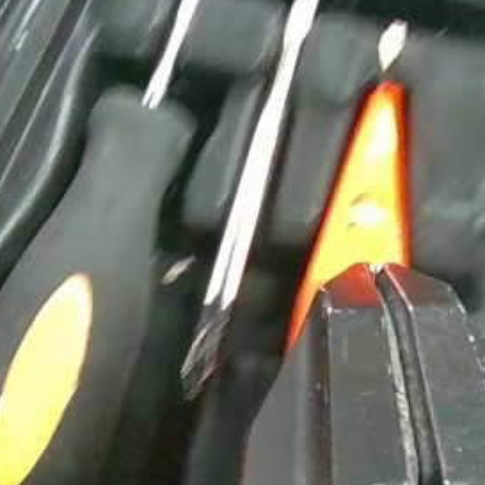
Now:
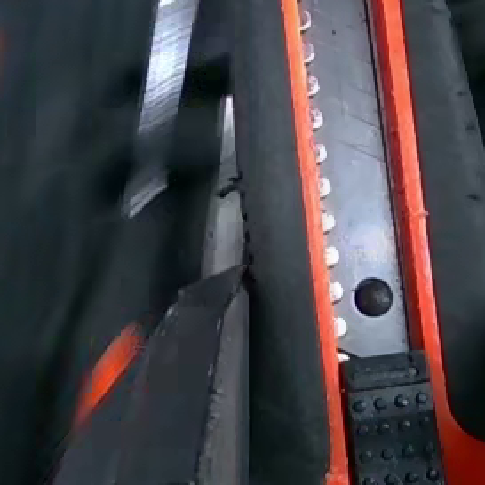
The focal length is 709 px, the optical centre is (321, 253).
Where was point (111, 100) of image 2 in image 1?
out of view
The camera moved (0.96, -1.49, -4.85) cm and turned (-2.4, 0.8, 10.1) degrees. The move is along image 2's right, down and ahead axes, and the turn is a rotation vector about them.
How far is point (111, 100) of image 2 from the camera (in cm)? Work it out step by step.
Match in image 1: out of view, so can't triangulate
Depth ~ 19.2 cm
